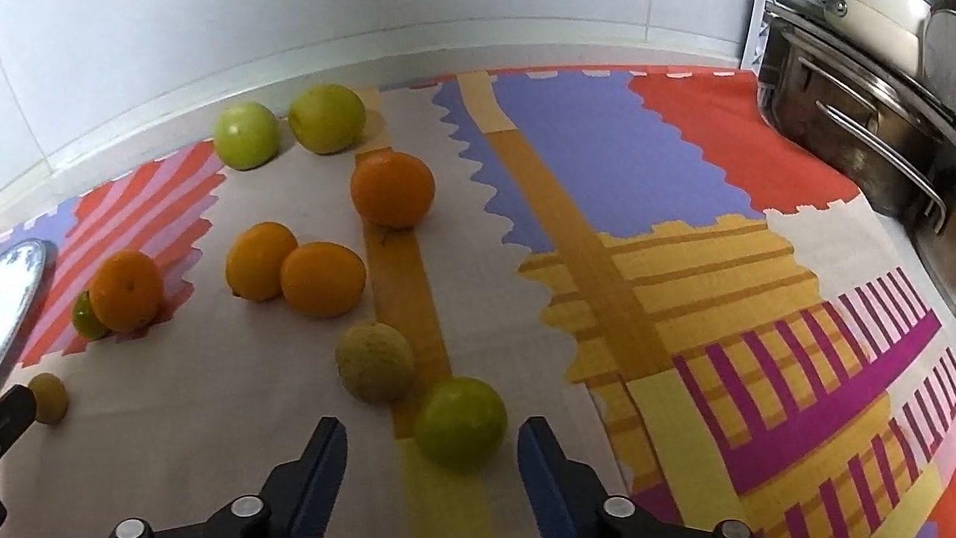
How far should the tan round fruit at (374, 360) move left/right, up/down and forward/back, in the camera's frame, to reach where the green citrus at (461, 423) is?
A. 3 cm to the left; 2 cm down; 2 cm back B. 3 cm to the right; 2 cm down; 2 cm back
B
Is the tan round fruit at (374, 360) too big across to fit between gripper fingers set to 4 cm?
A. Yes B. No
B
